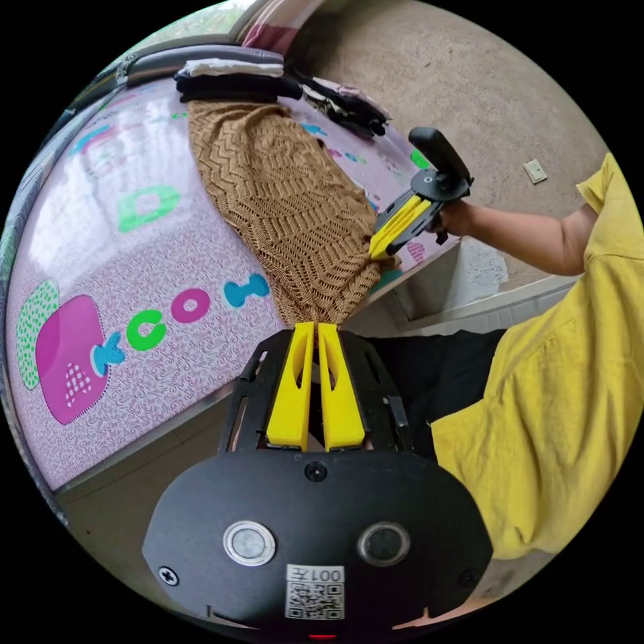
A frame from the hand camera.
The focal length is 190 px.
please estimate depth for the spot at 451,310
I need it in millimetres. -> 1102 millimetres or so.
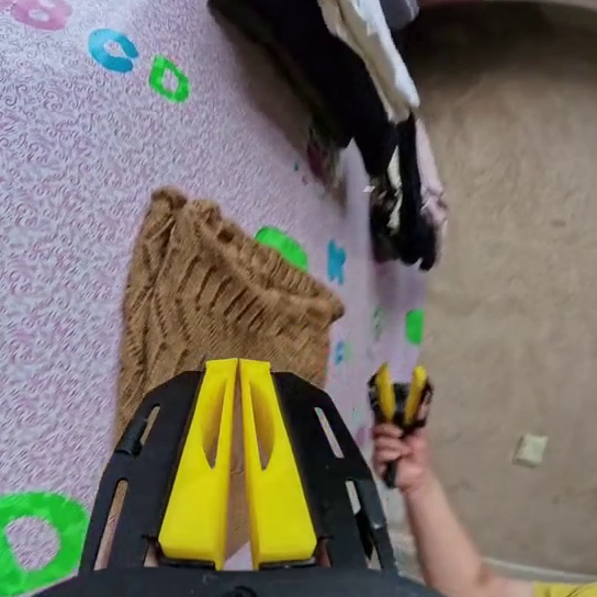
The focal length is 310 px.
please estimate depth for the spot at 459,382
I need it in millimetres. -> 1134 millimetres or so.
